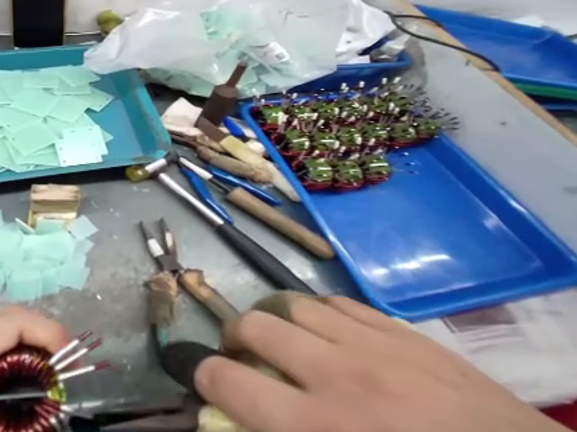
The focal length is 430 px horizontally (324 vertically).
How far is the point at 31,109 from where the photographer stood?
0.426 metres

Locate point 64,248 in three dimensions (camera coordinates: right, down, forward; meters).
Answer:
(-0.201, 0.055, 0.399)

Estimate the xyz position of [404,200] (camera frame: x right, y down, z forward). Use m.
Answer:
(0.125, -0.030, 0.631)

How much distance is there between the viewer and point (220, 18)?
0.524 meters

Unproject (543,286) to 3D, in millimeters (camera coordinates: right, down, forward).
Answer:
(236, 80, 653)

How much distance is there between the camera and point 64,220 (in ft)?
1.346

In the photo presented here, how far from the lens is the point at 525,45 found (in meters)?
0.964

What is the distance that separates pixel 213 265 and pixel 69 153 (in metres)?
0.211

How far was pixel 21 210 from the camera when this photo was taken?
0.397 m

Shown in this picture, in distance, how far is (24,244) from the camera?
14.98 inches

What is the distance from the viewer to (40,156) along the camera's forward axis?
0.413 meters

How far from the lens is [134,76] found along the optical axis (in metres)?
0.483

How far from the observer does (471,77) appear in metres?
0.643
